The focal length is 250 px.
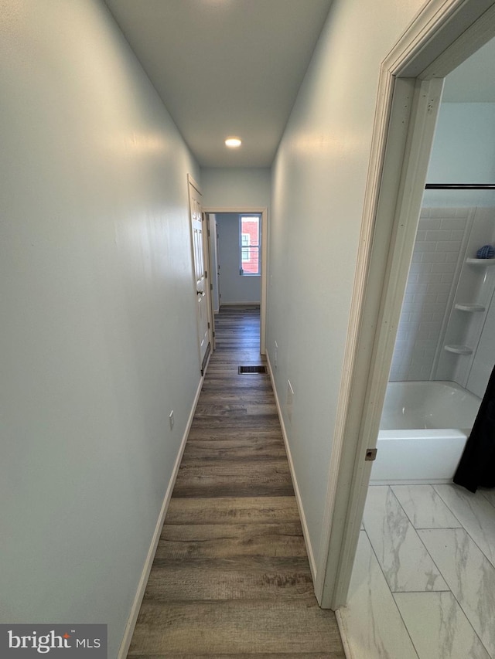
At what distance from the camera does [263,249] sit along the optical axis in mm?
3484

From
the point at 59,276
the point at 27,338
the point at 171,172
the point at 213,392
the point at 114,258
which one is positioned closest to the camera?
the point at 27,338

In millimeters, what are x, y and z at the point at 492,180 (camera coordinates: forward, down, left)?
(1894, -1150, -1886)

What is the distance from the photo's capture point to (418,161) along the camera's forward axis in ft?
2.07

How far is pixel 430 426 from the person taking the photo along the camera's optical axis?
7.48 feet

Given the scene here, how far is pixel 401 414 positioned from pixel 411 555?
125 cm

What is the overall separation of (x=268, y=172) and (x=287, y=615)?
400cm

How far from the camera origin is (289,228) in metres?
1.92

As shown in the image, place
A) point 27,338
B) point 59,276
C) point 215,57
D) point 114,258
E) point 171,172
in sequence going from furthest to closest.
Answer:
point 171,172 > point 215,57 > point 114,258 > point 59,276 > point 27,338

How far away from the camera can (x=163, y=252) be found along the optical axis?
1.65m

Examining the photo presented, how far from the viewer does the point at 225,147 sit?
2510 millimetres

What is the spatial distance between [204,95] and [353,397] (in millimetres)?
2007

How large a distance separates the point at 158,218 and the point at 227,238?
504 centimetres

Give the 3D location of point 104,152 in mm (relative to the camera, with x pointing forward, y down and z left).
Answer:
(944, -680, 548)

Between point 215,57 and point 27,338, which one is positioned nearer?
point 27,338

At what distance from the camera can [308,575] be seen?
1.29 meters

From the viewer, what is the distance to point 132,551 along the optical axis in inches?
45.0

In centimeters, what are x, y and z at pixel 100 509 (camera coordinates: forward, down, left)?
(90, 66, 54)

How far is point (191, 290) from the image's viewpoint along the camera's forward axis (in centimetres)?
259

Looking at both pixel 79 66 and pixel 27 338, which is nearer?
pixel 27 338

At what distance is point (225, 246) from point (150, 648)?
251 inches

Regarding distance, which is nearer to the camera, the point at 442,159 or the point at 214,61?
the point at 214,61

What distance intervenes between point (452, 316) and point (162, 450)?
103 inches
